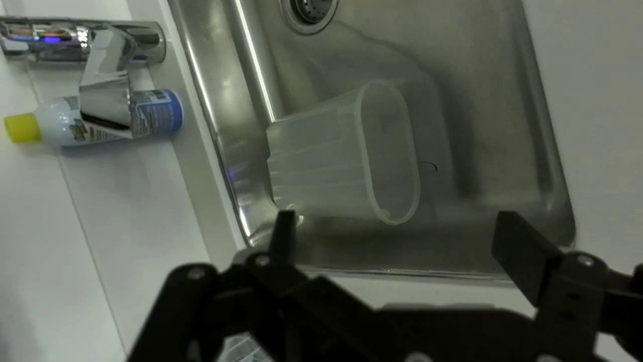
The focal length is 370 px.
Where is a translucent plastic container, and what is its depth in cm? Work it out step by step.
Location: (342, 162)
Endpoints: (332, 98), (351, 217)
Span in pixels = √((351 − 332)² + (217 − 98)²) = 121 px
True span ≈ 14.9 cm
Depth = focal length × true span / span in pixels = 370 × 14.9 / 121 = 45.6 cm
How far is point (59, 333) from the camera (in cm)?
45.6
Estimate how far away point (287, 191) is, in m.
0.54
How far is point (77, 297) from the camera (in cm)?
47.5
